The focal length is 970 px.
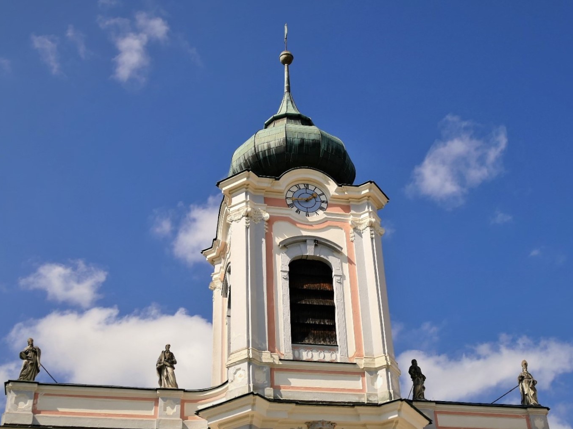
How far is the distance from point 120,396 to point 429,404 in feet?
22.7

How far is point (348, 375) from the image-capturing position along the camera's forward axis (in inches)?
831

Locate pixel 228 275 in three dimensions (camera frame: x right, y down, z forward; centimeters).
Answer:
(-144, 151, 2417)

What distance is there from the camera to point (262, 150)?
81.7 ft

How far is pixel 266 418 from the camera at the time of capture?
1997 cm

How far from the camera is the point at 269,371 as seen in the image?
68.2 ft

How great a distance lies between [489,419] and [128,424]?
8.15m

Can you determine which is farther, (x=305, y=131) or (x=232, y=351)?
(x=305, y=131)

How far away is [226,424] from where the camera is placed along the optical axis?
65.7 ft

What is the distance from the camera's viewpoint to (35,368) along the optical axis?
70.2 feet

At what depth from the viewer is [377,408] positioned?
2038cm

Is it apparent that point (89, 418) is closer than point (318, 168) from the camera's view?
Yes

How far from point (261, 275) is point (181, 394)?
3206 millimetres

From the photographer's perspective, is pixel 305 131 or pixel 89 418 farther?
pixel 305 131

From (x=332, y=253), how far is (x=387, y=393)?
3.88 m

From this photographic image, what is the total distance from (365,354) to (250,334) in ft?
8.57

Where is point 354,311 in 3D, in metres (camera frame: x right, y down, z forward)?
(1.56, 2.21, 22.24)

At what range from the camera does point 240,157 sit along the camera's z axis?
25.2 m

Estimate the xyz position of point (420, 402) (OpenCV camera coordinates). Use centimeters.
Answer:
(305, 426, 2202)

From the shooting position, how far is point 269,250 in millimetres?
22765

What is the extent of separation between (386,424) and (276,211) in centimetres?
596
